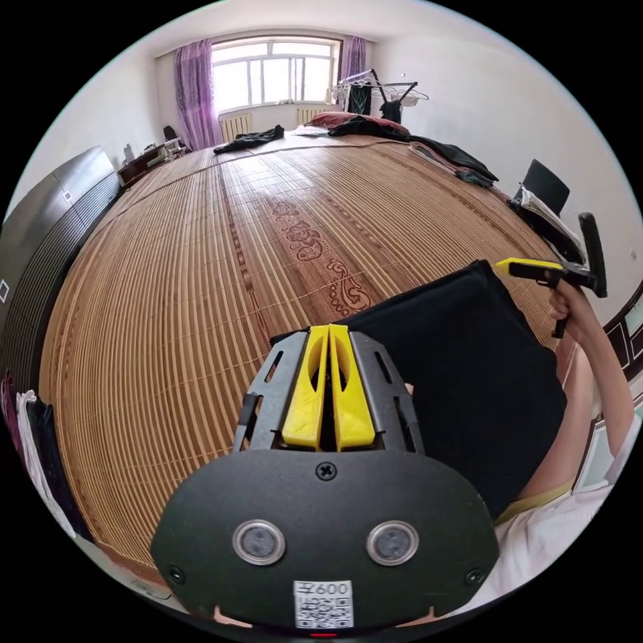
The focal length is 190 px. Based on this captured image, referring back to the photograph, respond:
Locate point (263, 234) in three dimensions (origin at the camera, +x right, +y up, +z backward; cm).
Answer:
(-11.0, 16.7, -30.1)

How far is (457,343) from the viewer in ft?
0.65

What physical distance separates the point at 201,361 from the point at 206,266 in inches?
6.41

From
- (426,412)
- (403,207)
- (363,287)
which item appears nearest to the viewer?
(426,412)

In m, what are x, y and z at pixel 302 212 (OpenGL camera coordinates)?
(-0.046, 0.230, -0.335)

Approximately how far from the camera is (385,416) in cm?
6.7

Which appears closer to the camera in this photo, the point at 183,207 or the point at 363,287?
the point at 363,287

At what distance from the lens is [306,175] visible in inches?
17.13

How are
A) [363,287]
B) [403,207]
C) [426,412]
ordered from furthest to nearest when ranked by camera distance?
1. [403,207]
2. [363,287]
3. [426,412]

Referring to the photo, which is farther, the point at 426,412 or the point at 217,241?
the point at 217,241

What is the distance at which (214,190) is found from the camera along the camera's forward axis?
40.7cm

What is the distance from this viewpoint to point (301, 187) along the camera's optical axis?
0.39 metres

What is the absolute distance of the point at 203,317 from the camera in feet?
0.73

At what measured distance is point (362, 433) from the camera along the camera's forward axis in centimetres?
6.3

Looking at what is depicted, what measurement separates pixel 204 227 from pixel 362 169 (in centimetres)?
51.4

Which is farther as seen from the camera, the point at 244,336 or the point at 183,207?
the point at 183,207

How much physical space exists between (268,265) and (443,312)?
252 mm

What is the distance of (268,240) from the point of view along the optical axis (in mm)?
294

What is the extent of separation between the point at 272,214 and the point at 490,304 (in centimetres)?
42.8

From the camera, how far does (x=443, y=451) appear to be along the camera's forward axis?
0.16 metres

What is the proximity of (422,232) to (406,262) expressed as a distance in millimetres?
121

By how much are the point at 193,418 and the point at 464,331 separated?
1.132 feet

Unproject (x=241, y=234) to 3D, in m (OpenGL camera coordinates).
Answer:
(-0.154, 0.172, -0.302)
